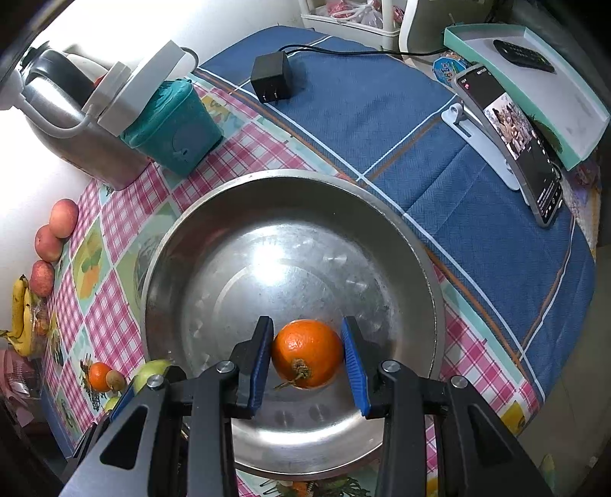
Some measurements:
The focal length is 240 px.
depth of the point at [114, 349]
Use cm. Roughly 20.7 cm from the viewpoint.
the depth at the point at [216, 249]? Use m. It's roughly 0.194 m from the lens.
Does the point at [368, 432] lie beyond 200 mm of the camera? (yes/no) No
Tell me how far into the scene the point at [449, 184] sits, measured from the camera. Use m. About 0.170 m from the camera.
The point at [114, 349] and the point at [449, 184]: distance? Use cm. I'd say 40.9 cm.
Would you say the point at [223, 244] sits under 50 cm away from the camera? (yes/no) Yes
